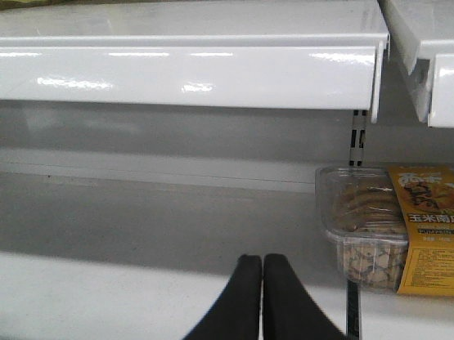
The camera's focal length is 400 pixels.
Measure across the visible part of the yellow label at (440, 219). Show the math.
Real size ≈ 15.7 cm
Edges: (436, 167), (446, 295)
Apparent size = √((446 − 436)² + (295 − 167)²) = 128 px
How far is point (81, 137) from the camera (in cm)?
69.0
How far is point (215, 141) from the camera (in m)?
0.64
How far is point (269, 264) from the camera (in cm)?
10.9
